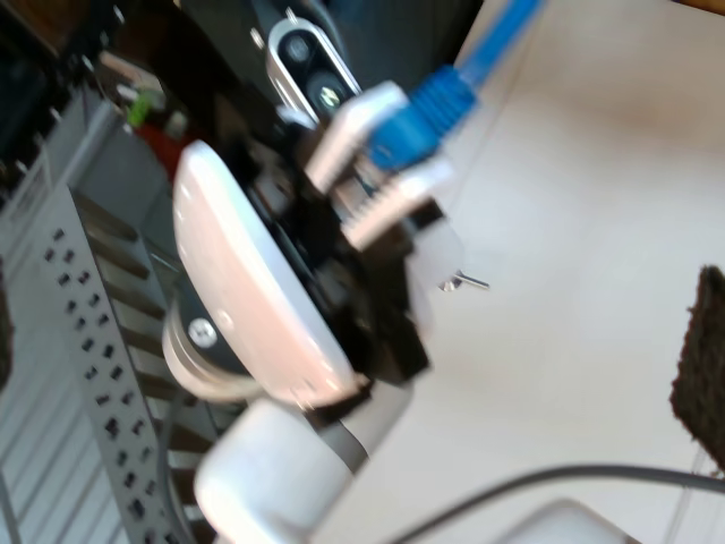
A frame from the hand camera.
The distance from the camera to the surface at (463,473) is 1.67 metres.
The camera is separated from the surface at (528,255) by 1.74 metres.
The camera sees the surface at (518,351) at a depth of 1.70 metres.
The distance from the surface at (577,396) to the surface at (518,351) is 0.17 metres.
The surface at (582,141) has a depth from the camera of 1.77 metres.
